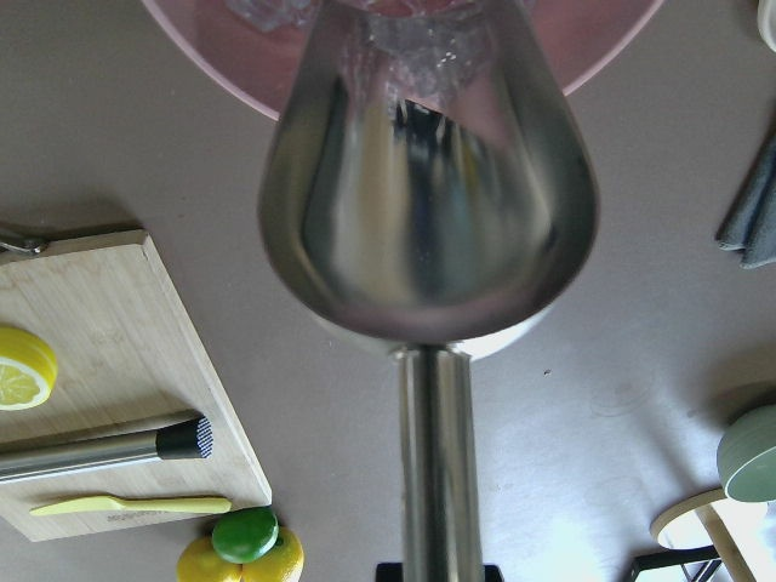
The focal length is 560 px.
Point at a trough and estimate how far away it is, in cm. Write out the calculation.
Pixel: (431, 206)
Edges: (290, 291), (563, 291)
Size in pixels = 563 - 290 = 273 px
Actual size ≈ 6.0 cm
Distance = focal length · actual size / size in pixels = 560 · 6.0 / 273 = 12.3 cm
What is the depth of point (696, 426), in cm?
58.4
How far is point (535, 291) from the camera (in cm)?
12.0
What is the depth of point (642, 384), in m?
0.522
